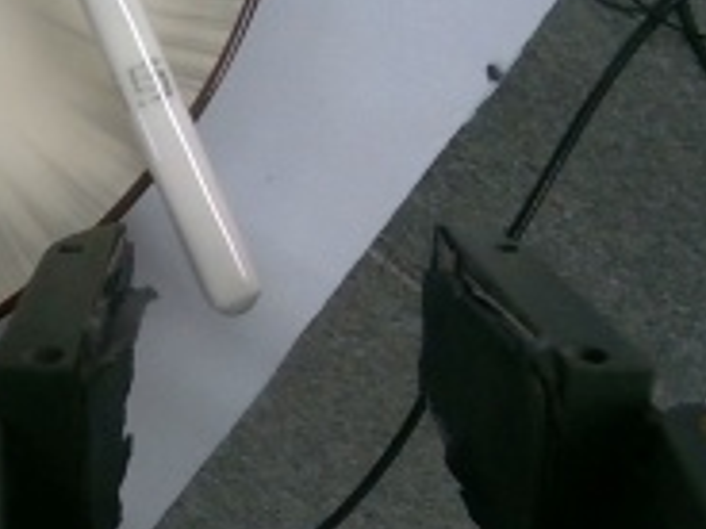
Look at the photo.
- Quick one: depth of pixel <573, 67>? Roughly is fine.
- 36 in
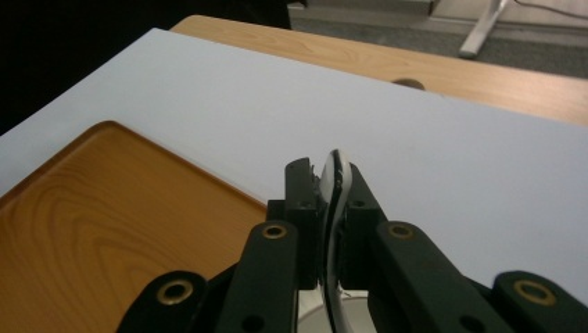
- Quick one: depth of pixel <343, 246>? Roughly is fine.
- 3 in
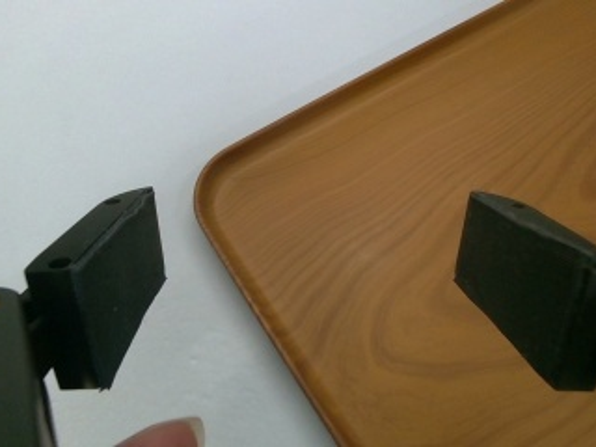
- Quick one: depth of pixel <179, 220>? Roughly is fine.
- 8 in
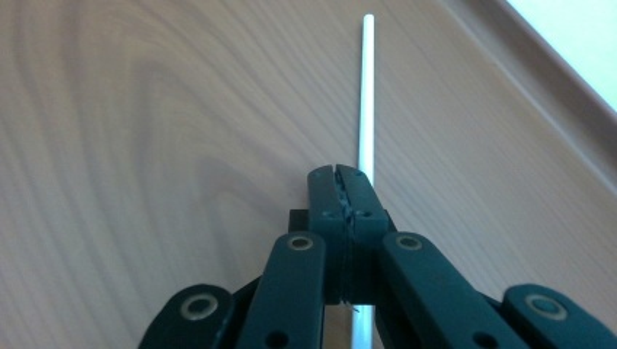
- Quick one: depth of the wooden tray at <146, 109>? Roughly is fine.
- 5 in
